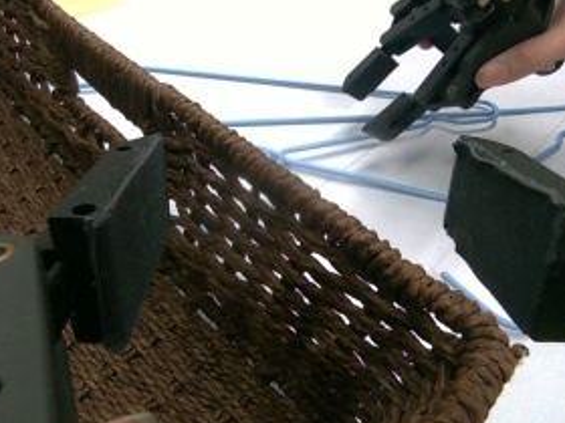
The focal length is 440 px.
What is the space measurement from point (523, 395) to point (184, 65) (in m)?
0.342

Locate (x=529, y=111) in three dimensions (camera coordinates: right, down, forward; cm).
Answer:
(22.9, -9.3, 40.3)

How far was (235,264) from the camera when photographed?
18.0cm

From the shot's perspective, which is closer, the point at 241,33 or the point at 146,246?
the point at 146,246

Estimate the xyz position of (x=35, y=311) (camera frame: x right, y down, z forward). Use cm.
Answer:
(-3.4, 1.4, 6.1)

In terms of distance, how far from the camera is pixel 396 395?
140mm

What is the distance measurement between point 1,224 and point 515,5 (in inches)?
12.34

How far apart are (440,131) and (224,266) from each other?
0.835ft

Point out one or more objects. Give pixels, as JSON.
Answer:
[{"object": "hangers", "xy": [331, 172]}]

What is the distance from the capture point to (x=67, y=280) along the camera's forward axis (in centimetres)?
7.7

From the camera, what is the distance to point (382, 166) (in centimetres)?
32.8

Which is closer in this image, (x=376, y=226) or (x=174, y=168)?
(x=174, y=168)

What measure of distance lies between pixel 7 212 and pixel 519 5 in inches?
12.31

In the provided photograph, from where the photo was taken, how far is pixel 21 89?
0.927ft

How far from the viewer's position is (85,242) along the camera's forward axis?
7.5 cm

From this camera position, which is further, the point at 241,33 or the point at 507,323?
the point at 241,33

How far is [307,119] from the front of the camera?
0.349 meters

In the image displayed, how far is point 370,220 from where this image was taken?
0.289 meters
